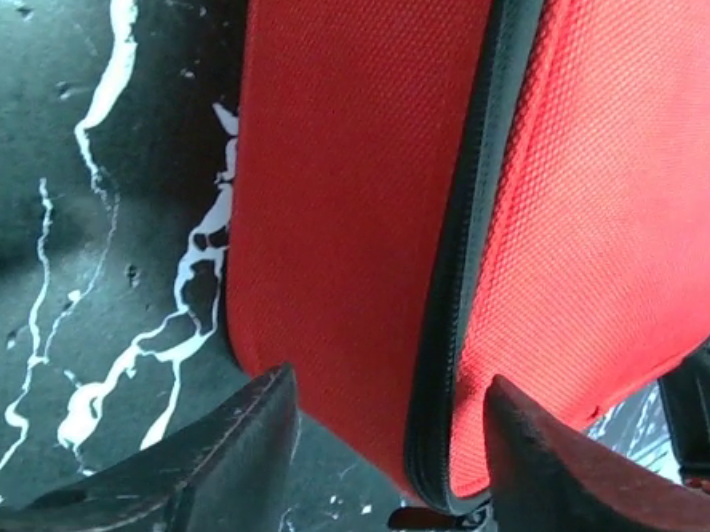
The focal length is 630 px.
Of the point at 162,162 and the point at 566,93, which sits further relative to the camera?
the point at 162,162

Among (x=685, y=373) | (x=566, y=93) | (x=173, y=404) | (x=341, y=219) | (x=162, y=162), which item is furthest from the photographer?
(x=685, y=373)

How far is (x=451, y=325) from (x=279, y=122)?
0.07 metres

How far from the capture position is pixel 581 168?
0.430 feet

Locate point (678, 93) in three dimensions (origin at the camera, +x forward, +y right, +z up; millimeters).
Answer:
(147, 77, 41)

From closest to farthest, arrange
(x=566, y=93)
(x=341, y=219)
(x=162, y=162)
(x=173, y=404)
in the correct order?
1. (x=566, y=93)
2. (x=341, y=219)
3. (x=162, y=162)
4. (x=173, y=404)

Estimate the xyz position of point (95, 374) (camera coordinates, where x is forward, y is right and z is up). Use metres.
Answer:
(0.181, -0.074, -0.031)

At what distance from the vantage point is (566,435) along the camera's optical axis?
9.7 cm

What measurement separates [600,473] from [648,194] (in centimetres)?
10.0

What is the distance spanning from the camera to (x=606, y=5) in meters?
0.11

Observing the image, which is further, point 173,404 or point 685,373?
point 685,373

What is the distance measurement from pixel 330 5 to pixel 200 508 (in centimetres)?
10.6

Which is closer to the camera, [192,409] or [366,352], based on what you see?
[366,352]

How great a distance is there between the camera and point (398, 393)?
143mm

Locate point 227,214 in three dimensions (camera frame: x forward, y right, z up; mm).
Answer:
(194, -38, 15)

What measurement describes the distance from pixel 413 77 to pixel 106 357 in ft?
0.39

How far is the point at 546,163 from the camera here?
123 millimetres

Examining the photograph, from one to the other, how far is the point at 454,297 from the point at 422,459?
0.04 metres

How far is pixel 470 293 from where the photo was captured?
127 millimetres

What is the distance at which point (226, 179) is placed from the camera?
0.619ft

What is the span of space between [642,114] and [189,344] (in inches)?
5.70

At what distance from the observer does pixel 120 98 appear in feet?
0.52

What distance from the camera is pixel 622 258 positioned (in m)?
0.17
